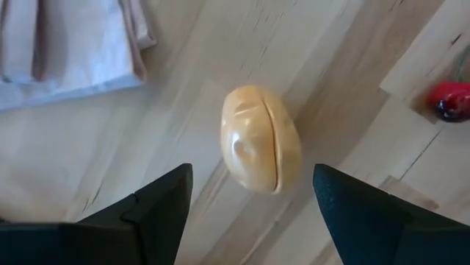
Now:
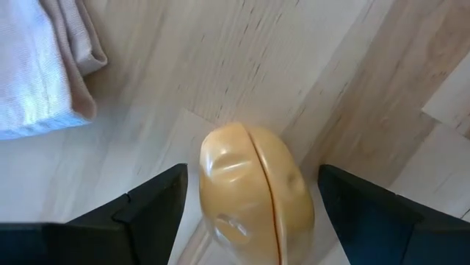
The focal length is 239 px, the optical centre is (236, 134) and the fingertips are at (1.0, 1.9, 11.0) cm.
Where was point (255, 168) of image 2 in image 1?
[262, 114]
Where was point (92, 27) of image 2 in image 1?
[148, 17]
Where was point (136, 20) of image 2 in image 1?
[179, 14]
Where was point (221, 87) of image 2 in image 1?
[237, 63]
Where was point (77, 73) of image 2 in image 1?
[136, 47]
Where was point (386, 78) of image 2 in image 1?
[355, 61]
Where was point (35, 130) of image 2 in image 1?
[99, 90]
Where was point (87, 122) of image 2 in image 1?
[140, 83]
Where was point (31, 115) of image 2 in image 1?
[100, 77]
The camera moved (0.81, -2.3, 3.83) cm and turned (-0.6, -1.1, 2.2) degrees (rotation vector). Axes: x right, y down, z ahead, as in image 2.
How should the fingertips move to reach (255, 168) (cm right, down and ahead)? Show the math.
In image 1: (262, 114)
Lens distortion: small
Corrected for the turn = (262, 114) rotated by (0.6, 1.1, -2.2) degrees = (266, 110)
Shift in y = 110 - 168 = -58 px
Pixels from centre = 110 - 134 = -24 px
Depth = (focal length * move down - pixels from centre * move ahead) / shift = (239 * (-2.3) - (-24) * 3.83) / (-58) = (-549.7 - (-91.92)) / (-58) = -457.78 / (-58) = 7.9 cm
Right of the camera = (x - centre x) * depth / focal length = (255 - 236) * 7.9 / 239 = 0.6 cm
Down from the camera = (y - centre y) * depth / focal length = (168 - 134) * 7.9 / 239 = 1.1 cm
Offset = (right, down, depth) - fingertips = (0.6, 1.1, 7.9) - (1.0, 1.9, 11.0) = (-0.4, -0.8, -3.1) cm
Between the fingers? maybe
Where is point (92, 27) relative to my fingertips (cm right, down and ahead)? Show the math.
In image 1: (148, 17)
Lens distortion: small
Corrected for the turn = (148, 17) rotated by (0.6, 1.1, -2.2) degrees = (148, 18)
Shift in x = 148 - 92 = 56 px
Pixels from centre = 148 - 236 = -88 px
Depth = (focal length * move right - pixels from centre * move ahead) / shift = (239 * 0.81 - (-88) * 3.83) / 56 = (193.59 - (-337.04)) / 56 = 530.63 / 56 = 9.5 cm
Right of the camera = (x - centre x) * depth / focal length = (92 - 236) * 9.5 / 239 = -5.7 cm
Down from the camera = (y - centre y) * depth / focal length = (27 - 134) * 9.5 / 239 = -4.3 cm
Offset = (right, down, depth) - fingertips = (-5.7, -4.3, 9.5) - (1.0, 1.9, 11.0) = (-6.7, -6.2, -1.5) cm
Between the fingers? no
